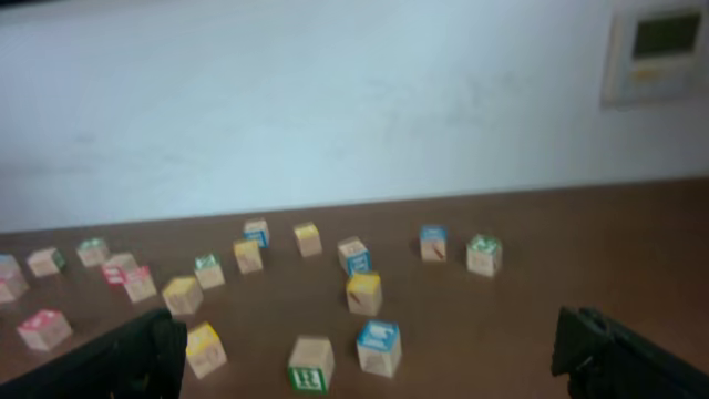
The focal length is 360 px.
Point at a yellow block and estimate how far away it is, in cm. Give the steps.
Position in the image: (362, 284)
Opposite edges: (348, 283), (379, 283)
Size in the image = 379 - 348 = 31 px
True size ≈ 3.5 cm
Distance = focal length × true size / size in the image = 360 × 3.5 / 31 = 40.6 cm
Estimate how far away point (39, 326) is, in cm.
40.2
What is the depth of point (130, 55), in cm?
59.8
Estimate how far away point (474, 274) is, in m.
0.440
